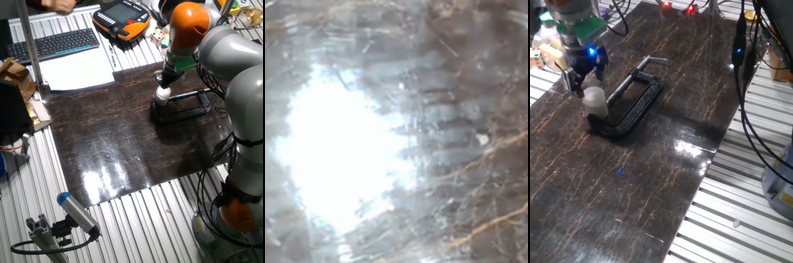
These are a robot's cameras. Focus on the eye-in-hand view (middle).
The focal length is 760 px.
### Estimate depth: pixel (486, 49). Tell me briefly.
In this image, the depth of pixel (486, 49) is roughly 27.8 centimeters.

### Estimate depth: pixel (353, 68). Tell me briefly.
In this image, the depth of pixel (353, 68) is roughly 27.5 centimeters.

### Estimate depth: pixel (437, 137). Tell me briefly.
In this image, the depth of pixel (437, 137) is roughly 27.3 centimeters.

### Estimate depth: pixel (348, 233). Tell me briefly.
In this image, the depth of pixel (348, 233) is roughly 26.7 centimeters.

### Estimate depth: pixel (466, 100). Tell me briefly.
In this image, the depth of pixel (466, 100) is roughly 27.5 centimeters.

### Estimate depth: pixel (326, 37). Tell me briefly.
In this image, the depth of pixel (326, 37) is roughly 27.6 centimeters.

